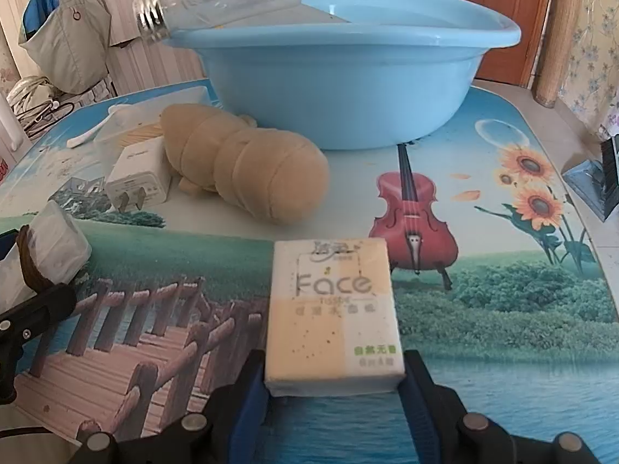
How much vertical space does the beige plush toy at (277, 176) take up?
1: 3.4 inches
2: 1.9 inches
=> 2
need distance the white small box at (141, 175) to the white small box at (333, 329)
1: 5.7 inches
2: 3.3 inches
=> 1
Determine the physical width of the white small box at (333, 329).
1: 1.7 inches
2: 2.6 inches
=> 1
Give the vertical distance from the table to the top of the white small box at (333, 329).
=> 0.9 inches
